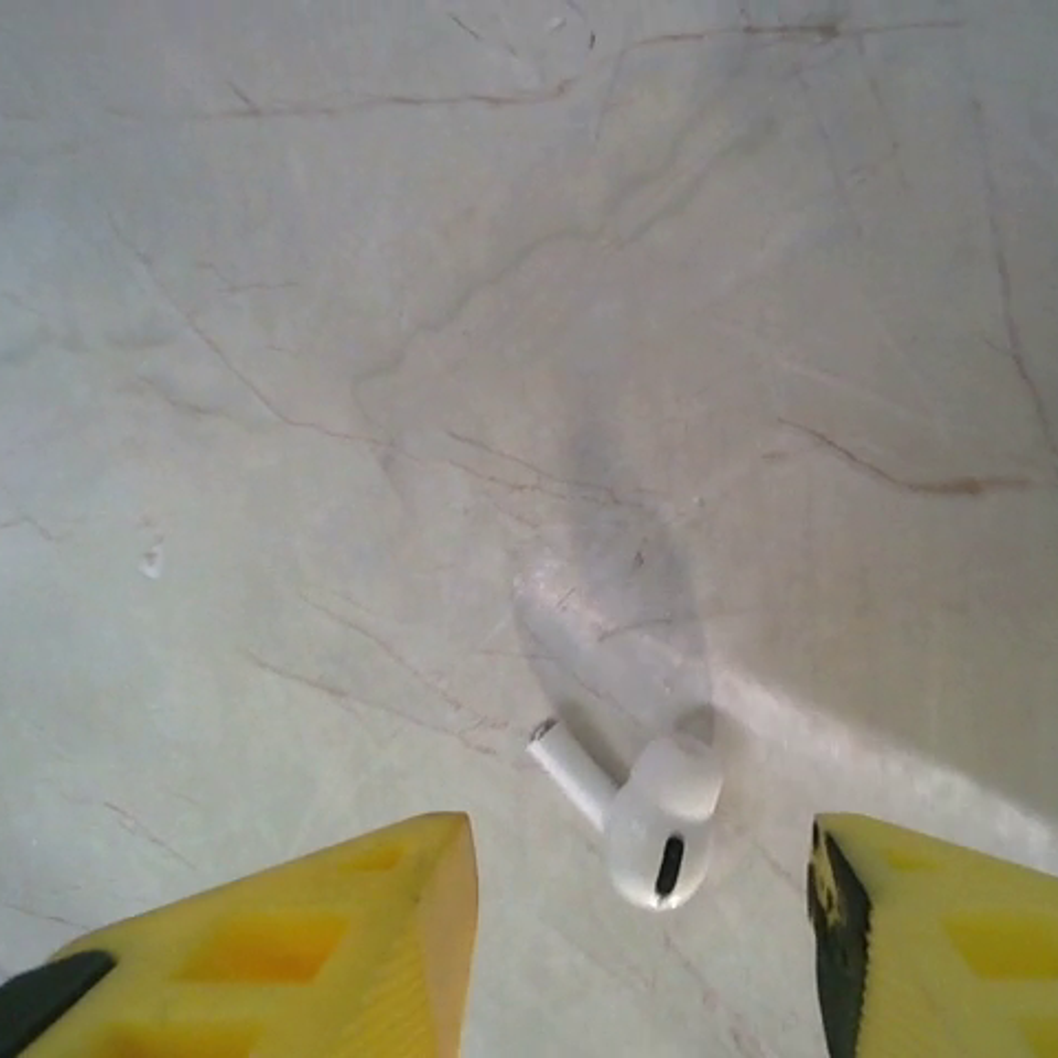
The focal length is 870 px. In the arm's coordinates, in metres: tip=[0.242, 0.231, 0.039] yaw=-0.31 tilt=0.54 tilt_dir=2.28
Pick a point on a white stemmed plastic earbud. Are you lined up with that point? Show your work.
White stemmed plastic earbud: at (653, 821)
Where the gripper would land: (743, 745)
Error right in the picture ≈ -0.010 m
Error up in the picture ≈ -0.009 m
Picture right, in the arm's axes = (cos(yaw), sin(yaw)) = (cos(-0.31), sin(-0.31)) = (0.952, -0.305)
Picture up, in the arm's axes = (-sin(yaw), cos(yaw)) = (0.305, 0.952)
Move = error right * picture right + error up * picture up = -0.010 * (0.952, -0.305) + (-0.009) * (0.305, 0.952) = (-0.012, -0.006) m
Target = tip + move = (0.242, 0.231) + (-0.012, -0.006) = (0.230, 0.225) m
Length of the move = sqrt((-0.012)^2 + (-0.006)^2) = 0.013 m
Lined up (within 0.02 m)? 0.013 < 0.02, so yes
